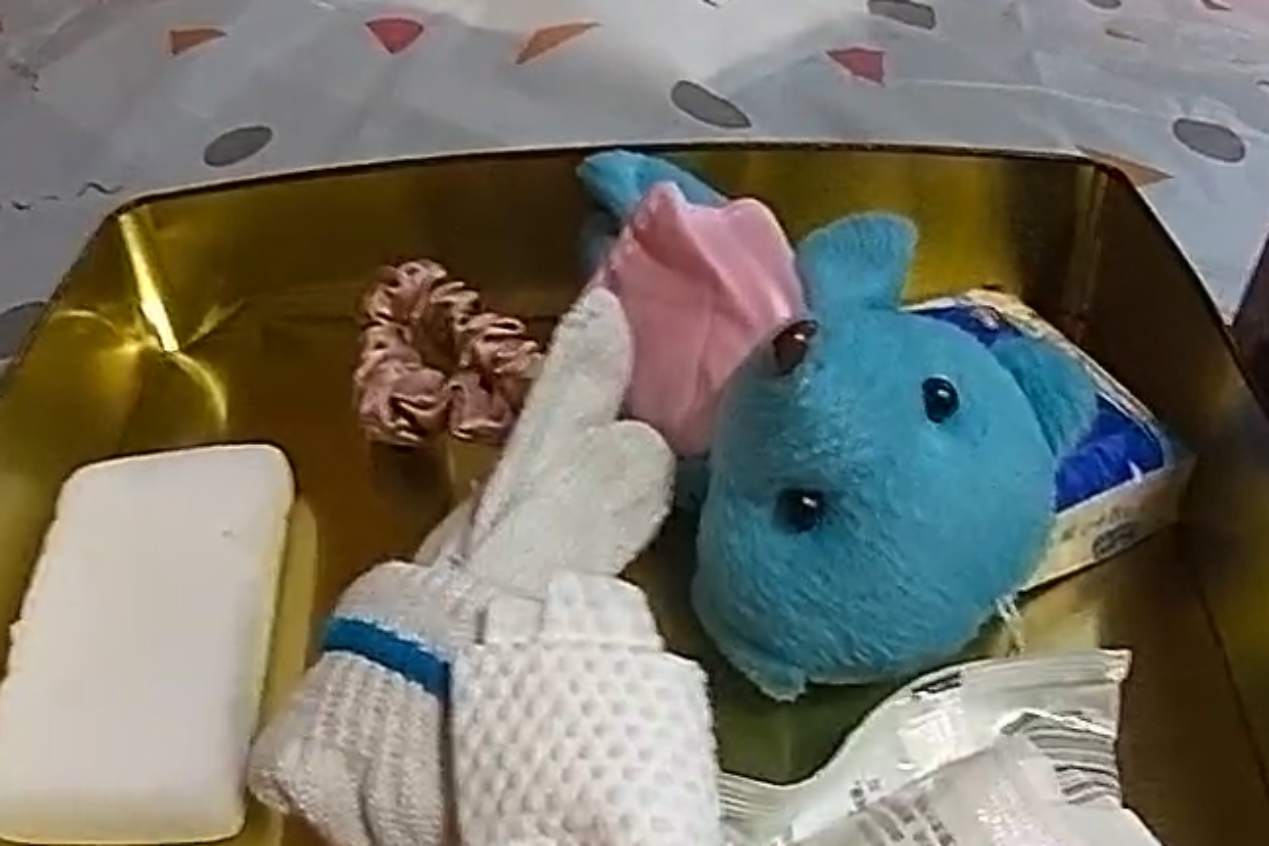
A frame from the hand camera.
Would pushing the blue plush bear to the right, as seen from the camera, move it toward the white foam block @ (122, 717)? Return JSON. Answer: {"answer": "no"}
Swiping on a touchscreen showing this image from the blue plush bear straight over to the white foam block @ (122, 717), would the swipe go right or left? Return JSON. Answer: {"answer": "left"}
Scanning this photo from bottom to top, which do you reach first, the blue plush bear or the white foam block @ (122, 717)? Return JSON. Answer: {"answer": "the white foam block"}
